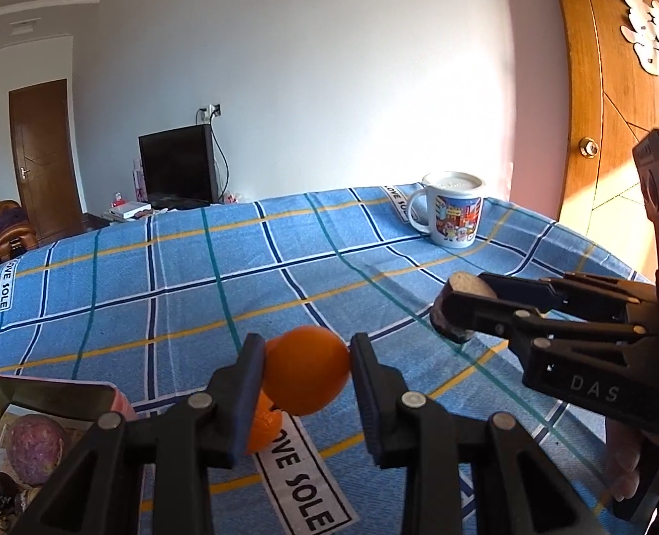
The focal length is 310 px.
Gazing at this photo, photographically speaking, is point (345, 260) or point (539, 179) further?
point (539, 179)

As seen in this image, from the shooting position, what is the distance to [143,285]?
11.98 inches

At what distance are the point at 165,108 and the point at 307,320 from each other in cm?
210.5

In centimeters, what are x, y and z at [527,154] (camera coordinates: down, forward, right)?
(-39.0, 86.4, 70.3)

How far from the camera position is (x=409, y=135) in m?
1.08

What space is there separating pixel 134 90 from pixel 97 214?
77.28 inches

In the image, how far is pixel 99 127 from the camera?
2284 mm

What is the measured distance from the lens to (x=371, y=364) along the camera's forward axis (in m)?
0.10

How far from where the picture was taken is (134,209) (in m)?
1.78

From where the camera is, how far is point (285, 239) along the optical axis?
1.300ft

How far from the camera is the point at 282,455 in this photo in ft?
0.51

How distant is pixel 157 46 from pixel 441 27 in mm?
1879

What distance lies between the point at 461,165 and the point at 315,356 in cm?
112.3

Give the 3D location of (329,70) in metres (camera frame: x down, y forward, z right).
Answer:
(-0.833, 1.107, 0.014)

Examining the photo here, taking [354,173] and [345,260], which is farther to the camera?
[354,173]

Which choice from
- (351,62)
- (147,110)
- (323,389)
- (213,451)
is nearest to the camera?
(213,451)

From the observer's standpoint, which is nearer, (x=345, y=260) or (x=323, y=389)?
(x=323, y=389)

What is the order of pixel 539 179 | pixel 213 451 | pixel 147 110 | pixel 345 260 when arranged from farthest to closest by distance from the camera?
1. pixel 147 110
2. pixel 539 179
3. pixel 345 260
4. pixel 213 451

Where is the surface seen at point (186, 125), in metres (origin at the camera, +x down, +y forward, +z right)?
(-0.902, 1.646, -0.894)

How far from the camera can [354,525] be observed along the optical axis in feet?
0.38

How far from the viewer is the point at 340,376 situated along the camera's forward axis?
0.378 feet

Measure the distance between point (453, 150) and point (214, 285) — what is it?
102.2cm

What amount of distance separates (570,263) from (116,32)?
332.6 centimetres
